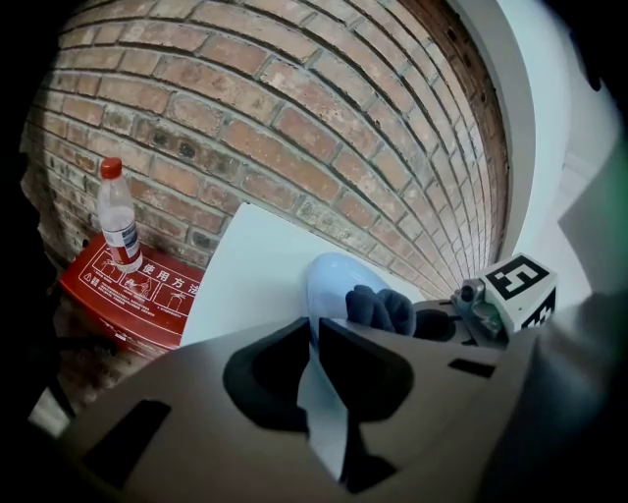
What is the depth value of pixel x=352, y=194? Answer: Depth: 11.6 inches.
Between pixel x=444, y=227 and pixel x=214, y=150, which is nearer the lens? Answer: It looks like pixel x=214, y=150 is nearer.
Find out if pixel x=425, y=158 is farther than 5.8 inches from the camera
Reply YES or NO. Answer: YES
